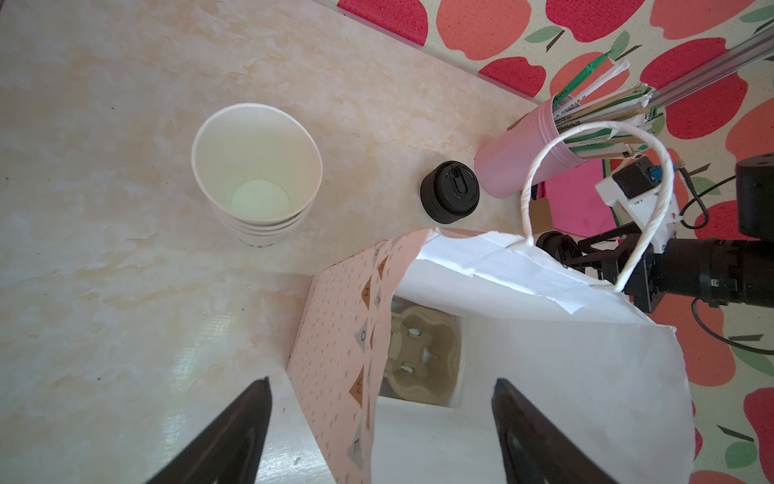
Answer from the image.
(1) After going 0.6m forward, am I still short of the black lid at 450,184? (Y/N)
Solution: N.
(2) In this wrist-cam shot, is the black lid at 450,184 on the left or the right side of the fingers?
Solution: Right.
